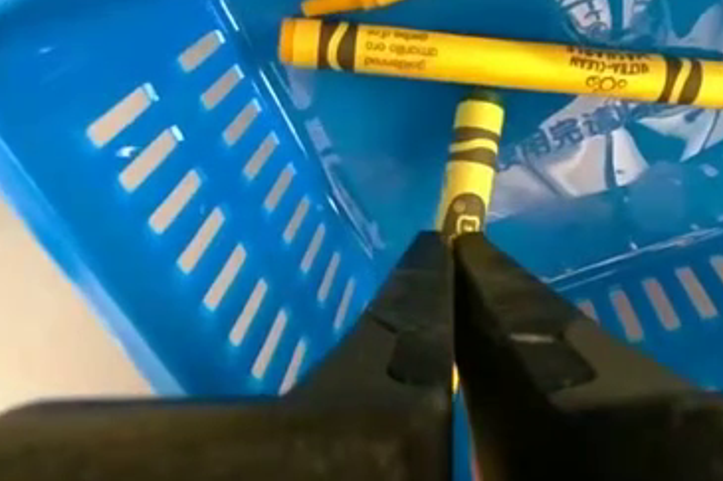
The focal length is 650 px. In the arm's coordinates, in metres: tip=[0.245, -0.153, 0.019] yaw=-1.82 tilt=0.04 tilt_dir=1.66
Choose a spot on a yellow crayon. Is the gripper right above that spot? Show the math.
Yellow crayon: pixel (468, 165)
Going straight down, the gripper lands at: (441, 208)
Error right in the image ≈ 0.003 m
Error up in the image ≈ 0.015 m
Image right, in the arm's axes = (cos(yaw), sin(yaw)) = (cos(-1.82), sin(-1.82)) = (-0.247, -0.969)
Image up, in the arm's axes = (-sin(yaw), cos(yaw)) = (0.969, -0.247)
Move = error right × image right + error up × image up = 0.003 × (-0.247, -0.969) + 0.015 × (0.969, -0.247) = (0.014, -0.007) m
New position = tip + move = (0.245, -0.153) + (0.014, -0.007) = (0.259, -0.160) m
Distance to move = √(0.014² + (-0.007)²) = 0.016 m
Lined up (within 0.02 m)? 0.016 < 0.02, so yes
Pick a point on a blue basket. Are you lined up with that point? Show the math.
Blue basket: pixel (113, 185)
Going straight down, the gripper lands at: (441, 208)
Error right in the image ≈ -0.043 m
Error up in the image ≈ 0.025 m
Image right, in the arm's axes = (cos(yaw), sin(yaw)) = (cos(-1.82), sin(-1.82)) = (-0.247, -0.969)
Image up, in the arm's axes = (-sin(yaw), cos(yaw)) = (0.969, -0.247)
Move = error right × image right + error up × image up = -0.043 × (-0.247, -0.969) + 0.025 × (0.969, -0.247) = (0.035, 0.035) m
New position = tip + move = (0.245, -0.153) + (0.035, 0.035) = (0.280, -0.118) m
Distance to move = √(0.035² + 0.035²) = 0.049 m
Lined up (within 0.02 m)? 0.049 ≥ 0.02, so no
